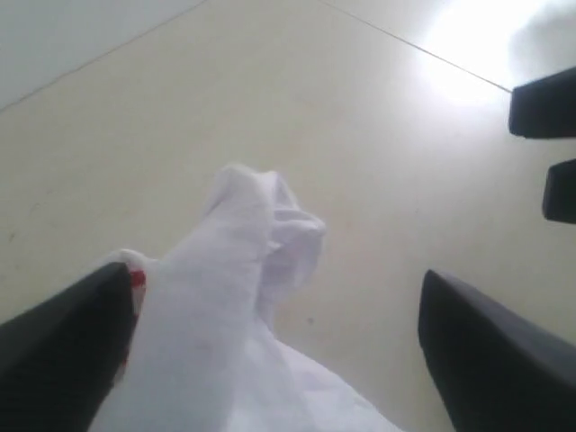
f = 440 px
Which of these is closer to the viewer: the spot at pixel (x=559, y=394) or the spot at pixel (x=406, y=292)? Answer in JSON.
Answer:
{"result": "spot at pixel (x=559, y=394)"}
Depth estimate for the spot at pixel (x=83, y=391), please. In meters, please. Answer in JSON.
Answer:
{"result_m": 0.092}
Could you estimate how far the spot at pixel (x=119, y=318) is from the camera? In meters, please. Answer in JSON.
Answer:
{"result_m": 0.108}
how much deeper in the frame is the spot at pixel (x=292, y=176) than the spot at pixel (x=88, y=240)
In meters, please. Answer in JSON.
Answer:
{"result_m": 0.085}
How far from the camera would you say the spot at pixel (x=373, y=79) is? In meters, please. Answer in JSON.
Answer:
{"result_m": 0.587}
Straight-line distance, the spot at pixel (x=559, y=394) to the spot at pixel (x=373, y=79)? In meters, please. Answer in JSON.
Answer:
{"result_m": 0.558}
